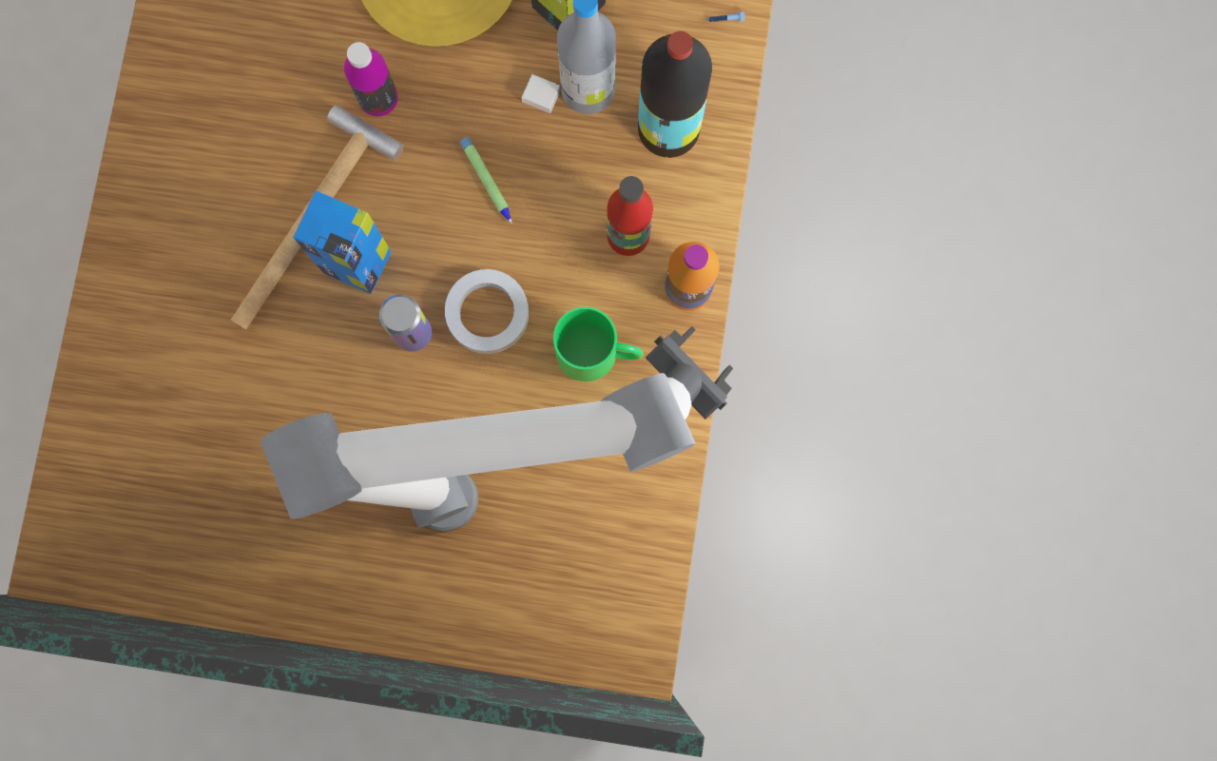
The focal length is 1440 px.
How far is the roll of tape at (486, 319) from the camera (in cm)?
198.9
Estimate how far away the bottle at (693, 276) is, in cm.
186.9
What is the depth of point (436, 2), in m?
2.053
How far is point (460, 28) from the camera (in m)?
2.039
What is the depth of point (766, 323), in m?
2.686
